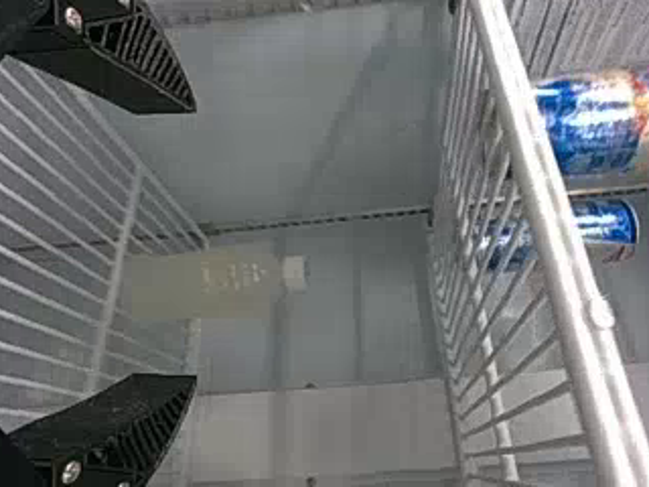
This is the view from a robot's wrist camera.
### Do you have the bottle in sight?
Yep.

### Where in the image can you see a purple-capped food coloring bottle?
Purple-capped food coloring bottle not visible.

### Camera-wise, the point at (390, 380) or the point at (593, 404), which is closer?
point at (593, 404)

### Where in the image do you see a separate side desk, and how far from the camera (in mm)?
No separate side desk in view.

